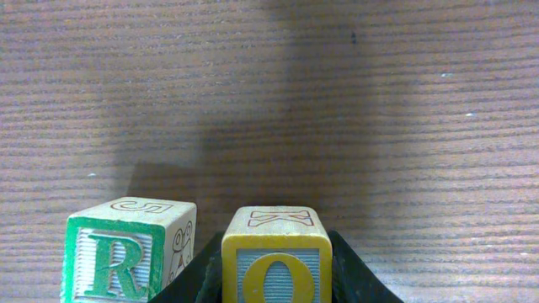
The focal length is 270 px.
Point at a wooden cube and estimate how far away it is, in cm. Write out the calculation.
Pixel: (275, 249)
Edges: (221, 254), (331, 254)
Size in the image = 331 − 221 = 110 px
Real size ≈ 3.0 cm
Distance = focal length × real size / size in the image = 270 × 3.0 / 110 = 7.4 cm
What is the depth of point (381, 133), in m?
0.11
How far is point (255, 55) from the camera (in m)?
0.11
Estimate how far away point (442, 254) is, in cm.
10.7
